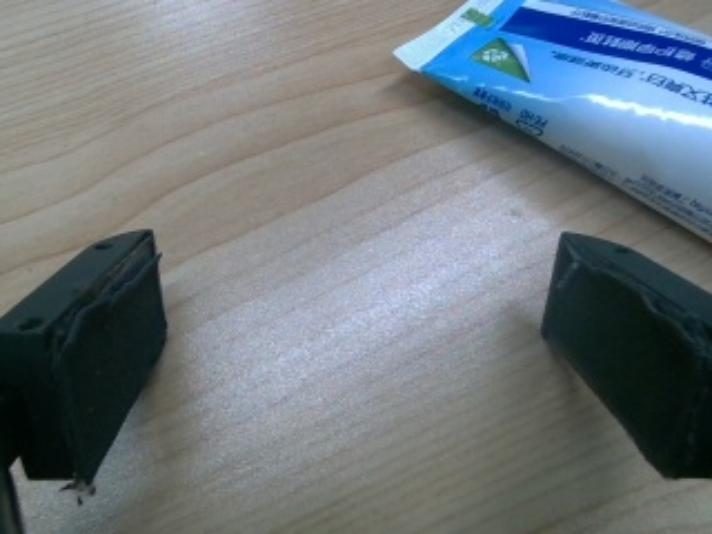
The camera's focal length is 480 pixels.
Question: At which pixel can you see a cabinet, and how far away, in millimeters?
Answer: I can't spot any cabinet.

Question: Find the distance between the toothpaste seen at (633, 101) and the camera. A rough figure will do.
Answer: roughly 107 mm

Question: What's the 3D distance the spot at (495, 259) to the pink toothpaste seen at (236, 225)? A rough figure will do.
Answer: I can't tell, because I don't see any pink toothpaste.

